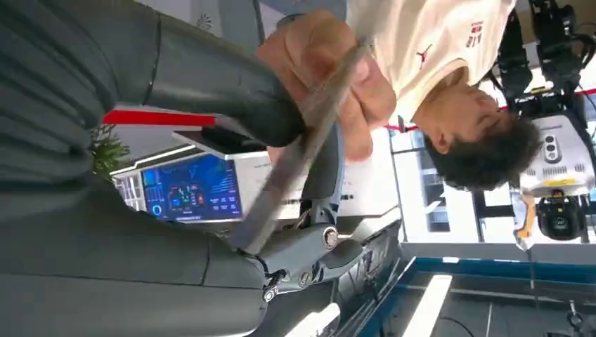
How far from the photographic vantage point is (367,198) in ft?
14.458

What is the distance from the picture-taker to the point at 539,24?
149.7cm

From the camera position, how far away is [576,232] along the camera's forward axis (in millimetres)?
1496

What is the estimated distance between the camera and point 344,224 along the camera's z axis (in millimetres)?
4392

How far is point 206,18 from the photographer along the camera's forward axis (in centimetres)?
108.6

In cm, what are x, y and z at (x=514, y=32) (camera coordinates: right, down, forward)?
(107.3, -68.9, 149.8)

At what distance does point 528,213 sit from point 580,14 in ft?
3.286

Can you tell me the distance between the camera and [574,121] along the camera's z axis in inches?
54.67

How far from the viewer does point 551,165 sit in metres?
1.402

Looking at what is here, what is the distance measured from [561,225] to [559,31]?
96.0cm

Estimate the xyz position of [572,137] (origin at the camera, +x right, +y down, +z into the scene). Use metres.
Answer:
(1.246, -0.152, 1.369)

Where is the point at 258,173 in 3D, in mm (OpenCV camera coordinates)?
(-616, 48, 4668)

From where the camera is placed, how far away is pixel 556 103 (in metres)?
1.477

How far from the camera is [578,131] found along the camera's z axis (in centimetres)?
137.0
